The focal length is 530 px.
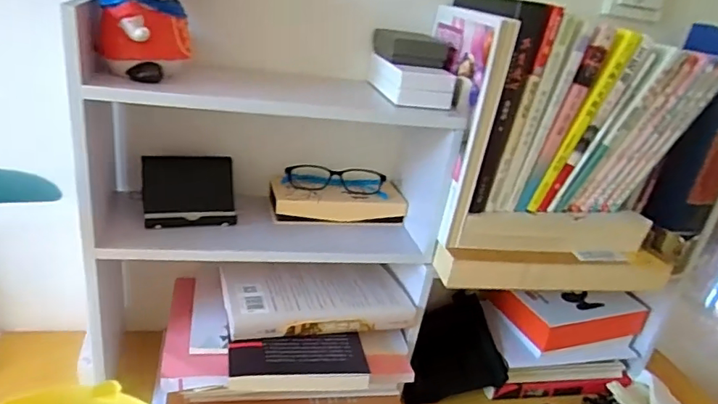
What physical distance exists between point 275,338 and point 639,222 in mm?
460

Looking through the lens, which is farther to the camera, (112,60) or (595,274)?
(595,274)

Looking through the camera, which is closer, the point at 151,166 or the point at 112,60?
the point at 112,60

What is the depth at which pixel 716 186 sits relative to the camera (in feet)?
2.193

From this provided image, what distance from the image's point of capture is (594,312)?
0.770m

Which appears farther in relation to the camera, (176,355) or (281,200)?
(281,200)

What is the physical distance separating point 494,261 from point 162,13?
427mm

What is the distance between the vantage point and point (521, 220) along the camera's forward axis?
2.032ft

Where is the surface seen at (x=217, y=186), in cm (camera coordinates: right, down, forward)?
(-16.6, -1.7, 61.5)

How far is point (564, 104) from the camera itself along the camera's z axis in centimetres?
58.0

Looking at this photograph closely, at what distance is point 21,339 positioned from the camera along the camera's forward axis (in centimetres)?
67.9

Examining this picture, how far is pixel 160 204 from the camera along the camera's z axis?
0.590m

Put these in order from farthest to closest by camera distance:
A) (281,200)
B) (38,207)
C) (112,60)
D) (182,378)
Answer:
1. (38,207)
2. (281,200)
3. (182,378)
4. (112,60)

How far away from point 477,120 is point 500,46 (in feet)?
0.231

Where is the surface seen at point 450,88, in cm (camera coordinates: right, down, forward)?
(9.6, -11.8, 57.0)

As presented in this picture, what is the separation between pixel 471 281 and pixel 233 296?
0.267m

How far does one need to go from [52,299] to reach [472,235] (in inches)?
24.18

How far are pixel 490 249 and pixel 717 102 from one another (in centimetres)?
30.5

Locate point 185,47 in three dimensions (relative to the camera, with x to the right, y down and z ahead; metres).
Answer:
(-0.170, -0.149, 0.518)

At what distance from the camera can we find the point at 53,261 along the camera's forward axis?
2.448 feet

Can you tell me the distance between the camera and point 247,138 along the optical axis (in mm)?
716

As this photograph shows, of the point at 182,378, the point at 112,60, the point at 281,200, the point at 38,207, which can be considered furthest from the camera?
the point at 38,207

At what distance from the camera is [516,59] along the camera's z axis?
534 millimetres
